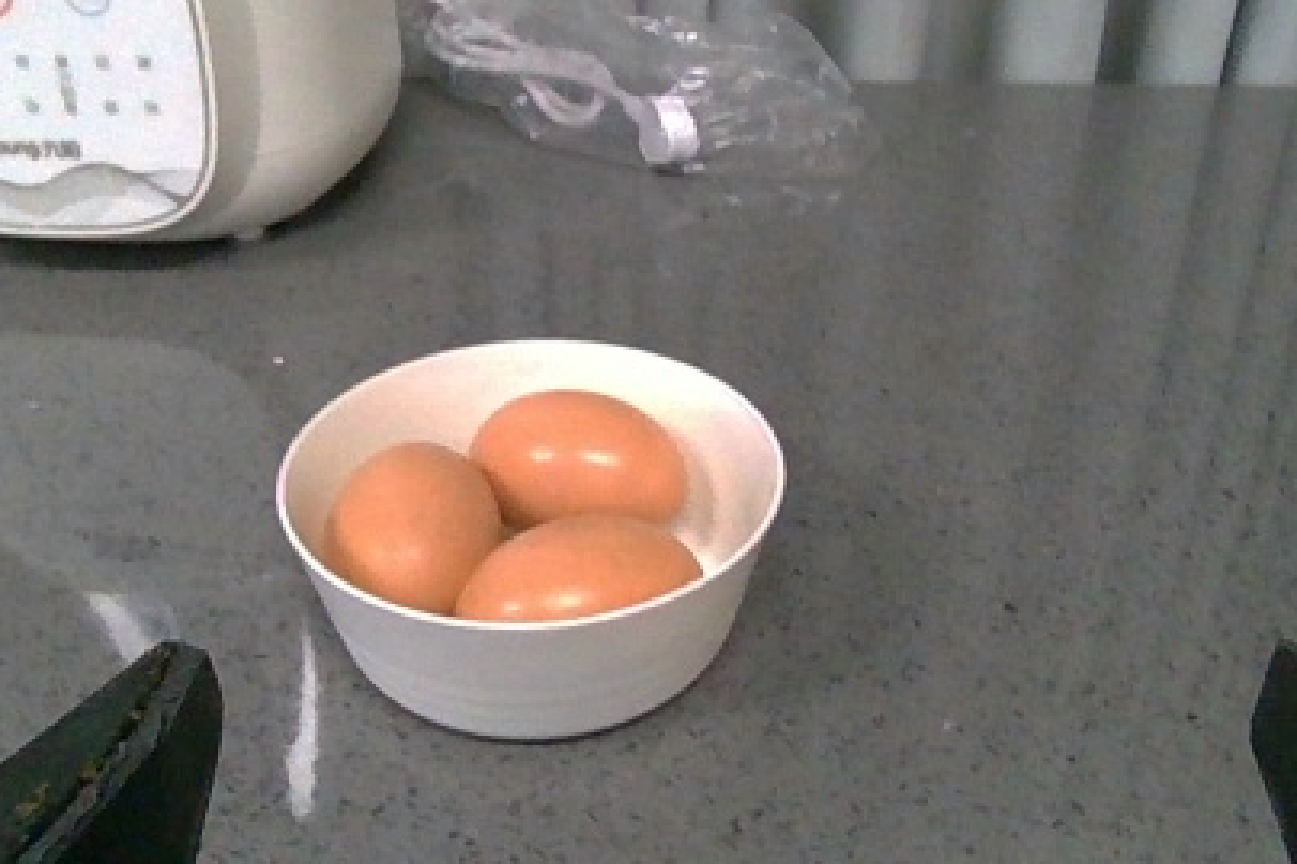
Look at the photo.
> need width of the white bowl
[metres]
I'd estimate 0.111 m.
